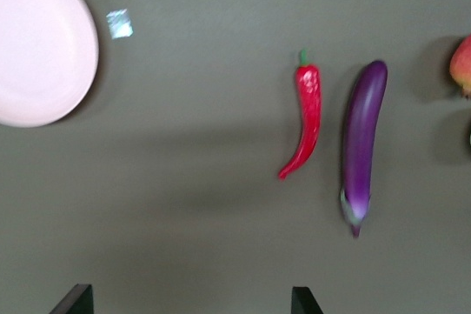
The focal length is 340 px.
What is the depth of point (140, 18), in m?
0.430
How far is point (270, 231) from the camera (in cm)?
51.5
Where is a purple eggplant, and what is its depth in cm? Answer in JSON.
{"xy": [367, 94], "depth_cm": 42.6}
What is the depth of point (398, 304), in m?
0.554
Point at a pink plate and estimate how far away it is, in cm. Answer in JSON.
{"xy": [16, 40], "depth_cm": 42.4}
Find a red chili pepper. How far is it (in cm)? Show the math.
Pixel: (308, 75)
Endpoints: (295, 169), (313, 65)
Size in the image = √((313 - 295)² + (169 - 65)²) = 106 px
Real size ≈ 14.3 cm
Depth = focal length · real size / size in the image = 340 · 14.3 / 106 = 45.9 cm
